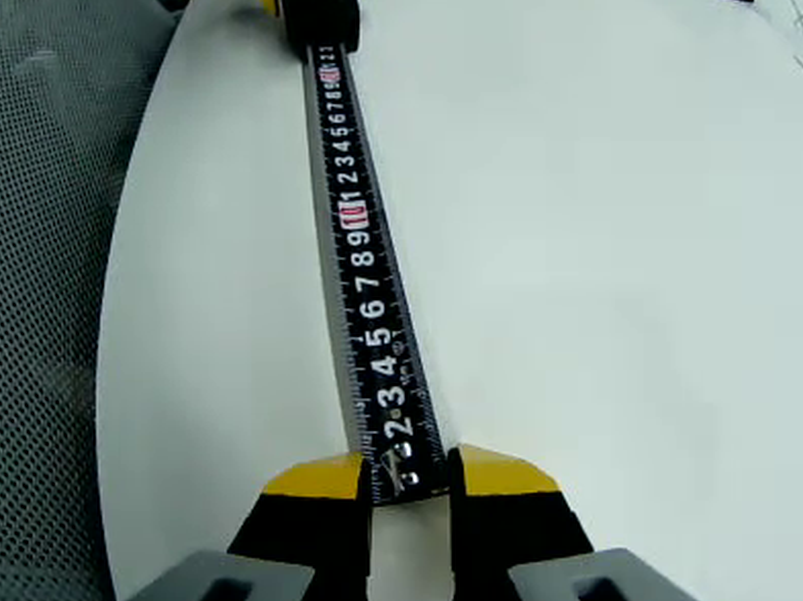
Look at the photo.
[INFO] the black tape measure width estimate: 1.0 inches
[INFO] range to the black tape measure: 5.4 inches
